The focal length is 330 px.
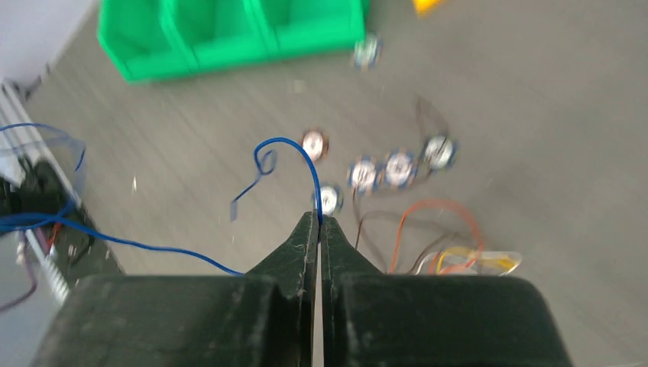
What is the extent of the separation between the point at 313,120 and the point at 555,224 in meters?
0.28

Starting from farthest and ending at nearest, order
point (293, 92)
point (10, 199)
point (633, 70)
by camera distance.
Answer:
point (10, 199) > point (293, 92) > point (633, 70)

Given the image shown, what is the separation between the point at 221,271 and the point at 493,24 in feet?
1.43

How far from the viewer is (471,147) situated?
0.35 m

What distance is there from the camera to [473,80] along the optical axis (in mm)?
354

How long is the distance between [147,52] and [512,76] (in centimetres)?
50.5

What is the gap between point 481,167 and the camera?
0.34 m

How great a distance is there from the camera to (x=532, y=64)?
0.34 m

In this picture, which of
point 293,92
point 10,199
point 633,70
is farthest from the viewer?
point 10,199

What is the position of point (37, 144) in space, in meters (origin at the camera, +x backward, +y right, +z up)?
(-0.592, -0.523, 0.073)

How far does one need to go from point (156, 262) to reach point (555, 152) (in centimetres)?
51.4

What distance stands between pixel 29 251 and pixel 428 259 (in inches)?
25.73

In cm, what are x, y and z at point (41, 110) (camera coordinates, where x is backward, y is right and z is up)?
(-59.9, -52.1, 13.6)

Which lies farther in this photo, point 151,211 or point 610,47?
point 151,211

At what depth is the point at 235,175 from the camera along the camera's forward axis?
44.2cm

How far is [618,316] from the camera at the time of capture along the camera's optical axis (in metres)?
0.29

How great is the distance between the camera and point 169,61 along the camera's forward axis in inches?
17.66

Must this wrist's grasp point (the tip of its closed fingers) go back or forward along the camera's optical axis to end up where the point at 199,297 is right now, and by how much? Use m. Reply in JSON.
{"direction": "back", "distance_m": 0.116}

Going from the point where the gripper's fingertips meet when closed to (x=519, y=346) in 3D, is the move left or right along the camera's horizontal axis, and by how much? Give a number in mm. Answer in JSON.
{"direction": "right", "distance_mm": 21}

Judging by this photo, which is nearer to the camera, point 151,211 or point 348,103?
point 348,103

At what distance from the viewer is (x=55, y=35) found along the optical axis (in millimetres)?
645

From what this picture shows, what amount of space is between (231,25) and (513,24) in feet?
1.18

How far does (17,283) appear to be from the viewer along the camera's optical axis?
564 mm

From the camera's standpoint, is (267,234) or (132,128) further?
(132,128)

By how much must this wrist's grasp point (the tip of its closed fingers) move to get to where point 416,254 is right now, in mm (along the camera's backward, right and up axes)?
(-205, 101, -59)

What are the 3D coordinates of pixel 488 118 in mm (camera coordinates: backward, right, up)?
(-345, 171, 69)

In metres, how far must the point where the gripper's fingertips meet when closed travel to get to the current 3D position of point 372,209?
0.23
